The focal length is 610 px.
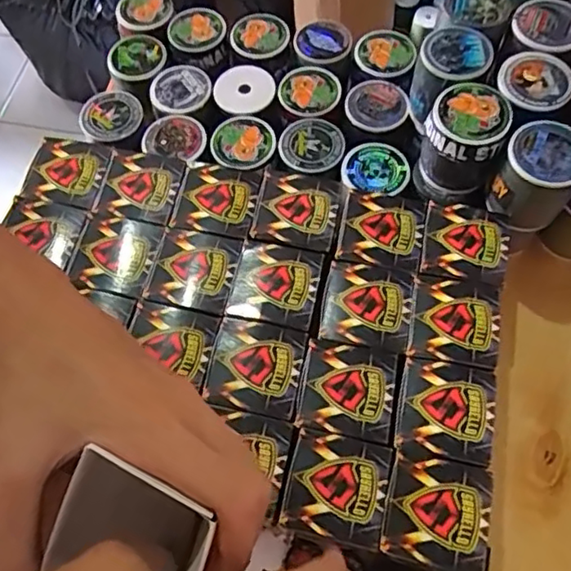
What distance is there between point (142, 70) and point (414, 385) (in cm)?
37.4

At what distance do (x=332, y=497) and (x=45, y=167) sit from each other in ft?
1.100

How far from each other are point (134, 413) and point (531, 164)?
12.37 inches

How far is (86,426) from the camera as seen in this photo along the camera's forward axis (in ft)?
0.799

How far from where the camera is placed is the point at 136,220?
1.509ft

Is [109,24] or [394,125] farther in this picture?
[109,24]

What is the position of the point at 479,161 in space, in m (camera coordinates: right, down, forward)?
(0.140, -0.090, 0.438)

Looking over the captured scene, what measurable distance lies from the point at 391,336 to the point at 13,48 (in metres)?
1.858

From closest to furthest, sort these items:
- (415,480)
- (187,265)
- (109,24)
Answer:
1. (415,480)
2. (187,265)
3. (109,24)

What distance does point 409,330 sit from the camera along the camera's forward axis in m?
0.417

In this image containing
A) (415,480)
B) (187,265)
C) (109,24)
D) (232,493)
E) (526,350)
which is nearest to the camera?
(232,493)

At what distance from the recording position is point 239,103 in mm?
529

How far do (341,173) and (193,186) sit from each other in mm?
121

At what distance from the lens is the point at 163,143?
0.511m

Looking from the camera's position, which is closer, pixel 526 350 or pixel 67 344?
pixel 67 344

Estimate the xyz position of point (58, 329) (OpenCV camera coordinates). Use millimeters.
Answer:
(-98, 19, 259)

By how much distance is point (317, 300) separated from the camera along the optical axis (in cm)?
42.8

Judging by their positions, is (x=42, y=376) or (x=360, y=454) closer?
(x=42, y=376)

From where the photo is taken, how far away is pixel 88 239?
1.492 feet

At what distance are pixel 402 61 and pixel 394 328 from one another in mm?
263

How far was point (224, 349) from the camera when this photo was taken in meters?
0.410

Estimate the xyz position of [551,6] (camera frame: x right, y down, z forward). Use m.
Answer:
(0.207, -0.217, 0.472)

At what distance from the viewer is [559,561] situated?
42.6 cm
